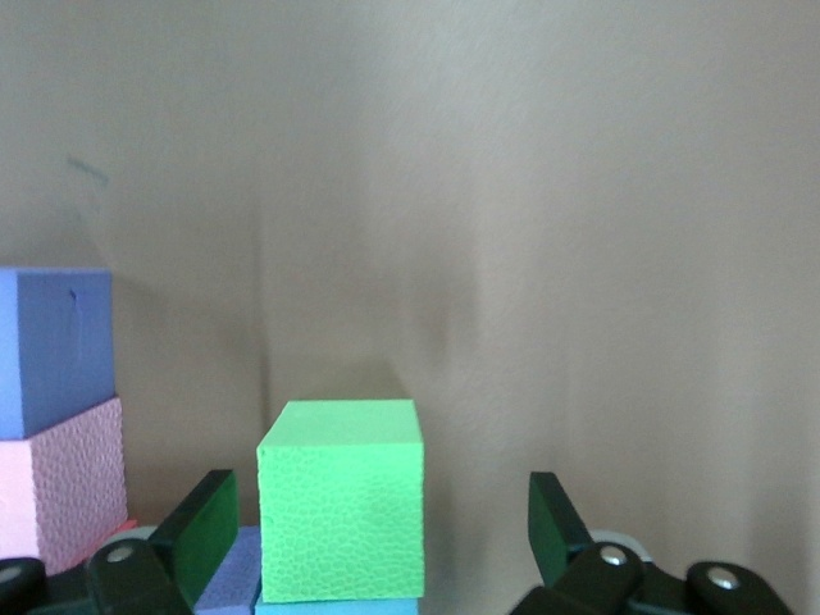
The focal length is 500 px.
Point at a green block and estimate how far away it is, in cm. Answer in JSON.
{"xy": [340, 461], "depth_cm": 16.6}
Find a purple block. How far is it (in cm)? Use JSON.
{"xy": [55, 310], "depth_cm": 18.9}
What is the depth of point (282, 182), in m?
0.227
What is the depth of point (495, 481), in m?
0.243
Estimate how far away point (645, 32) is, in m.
0.230
